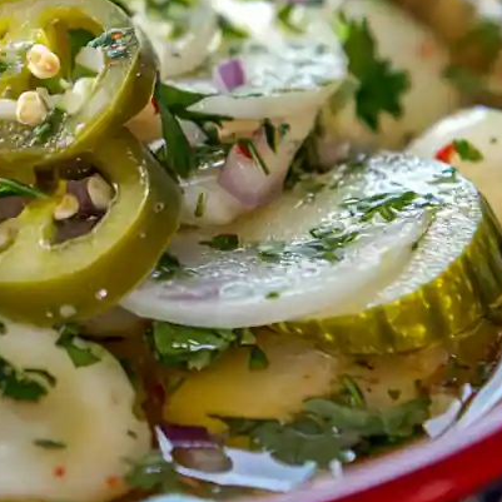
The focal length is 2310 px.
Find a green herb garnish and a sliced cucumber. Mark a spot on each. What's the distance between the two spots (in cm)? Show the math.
Green herb garnish: at (371, 75), depth ≈ 31.3 cm
Sliced cucumber: at (348, 259), depth ≈ 26.5 cm
Difference in the image plane ≈ 2.7 cm
Depth difference = 31.3 - 26.5 = 4.8 cm
Total distance = √(difference in the image plane² + depth difference²) = √(2.7² + 4.8²) = 5.5 cm
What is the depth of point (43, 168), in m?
0.263
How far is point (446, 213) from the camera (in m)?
0.273
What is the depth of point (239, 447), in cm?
26.4
